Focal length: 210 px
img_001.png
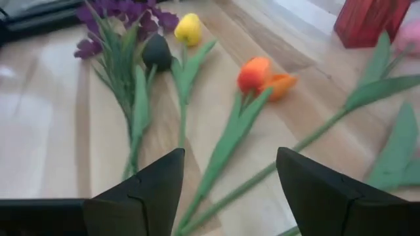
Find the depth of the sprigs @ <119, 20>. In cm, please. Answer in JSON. {"estimate_cm": 32.8}
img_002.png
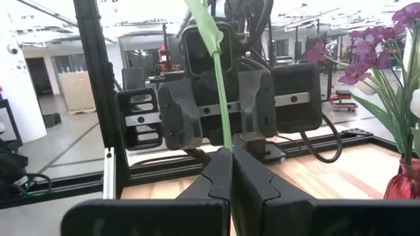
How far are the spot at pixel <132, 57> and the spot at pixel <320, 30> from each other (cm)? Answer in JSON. {"estimate_cm": 375.0}
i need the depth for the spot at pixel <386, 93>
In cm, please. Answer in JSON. {"estimate_cm": 28.9}
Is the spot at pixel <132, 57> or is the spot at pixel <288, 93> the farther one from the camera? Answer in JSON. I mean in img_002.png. {"estimate": "spot at pixel <132, 57>"}
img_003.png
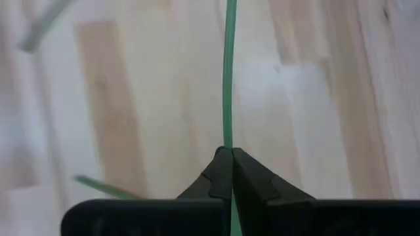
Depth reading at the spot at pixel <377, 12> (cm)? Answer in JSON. {"estimate_cm": 18.9}
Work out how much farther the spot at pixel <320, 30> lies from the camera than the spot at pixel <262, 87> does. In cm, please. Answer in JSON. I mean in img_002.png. {"estimate_cm": 407.5}
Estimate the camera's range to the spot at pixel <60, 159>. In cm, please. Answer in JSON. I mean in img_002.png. {"estimate_cm": 278.4}
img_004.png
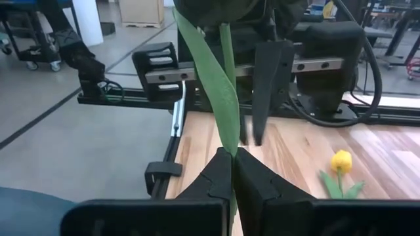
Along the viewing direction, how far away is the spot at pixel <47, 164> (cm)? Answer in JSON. {"estimate_cm": 145.4}
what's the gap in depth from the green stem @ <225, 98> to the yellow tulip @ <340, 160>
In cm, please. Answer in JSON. {"estimate_cm": 27.6}
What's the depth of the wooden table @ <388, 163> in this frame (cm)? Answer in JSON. {"estimate_cm": 41.6}
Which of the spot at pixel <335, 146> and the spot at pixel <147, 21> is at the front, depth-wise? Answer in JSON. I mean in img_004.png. {"estimate": "spot at pixel <335, 146>"}
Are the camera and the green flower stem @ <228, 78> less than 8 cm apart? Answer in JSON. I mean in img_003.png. {"estimate": false}
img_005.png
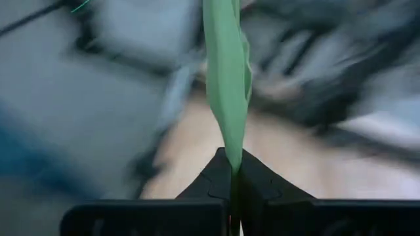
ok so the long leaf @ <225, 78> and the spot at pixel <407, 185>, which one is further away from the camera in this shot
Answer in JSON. {"estimate": "spot at pixel <407, 185>"}
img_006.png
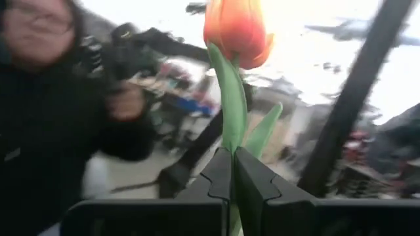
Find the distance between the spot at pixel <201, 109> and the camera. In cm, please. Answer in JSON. {"estimate_cm": 362.3}
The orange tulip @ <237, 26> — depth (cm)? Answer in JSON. {"estimate_cm": 12.1}
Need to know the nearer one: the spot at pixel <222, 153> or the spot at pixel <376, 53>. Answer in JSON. {"estimate": "spot at pixel <222, 153>"}
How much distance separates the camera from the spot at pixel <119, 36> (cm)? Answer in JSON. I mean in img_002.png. {"estimate_cm": 407.7}
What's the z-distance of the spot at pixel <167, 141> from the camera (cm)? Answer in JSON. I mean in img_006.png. {"estimate_cm": 364.3}
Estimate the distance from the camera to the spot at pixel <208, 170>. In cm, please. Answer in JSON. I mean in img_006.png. {"estimate_cm": 7.8}
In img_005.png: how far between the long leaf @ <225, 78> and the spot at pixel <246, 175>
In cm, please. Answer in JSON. {"estimate_cm": 4.1}
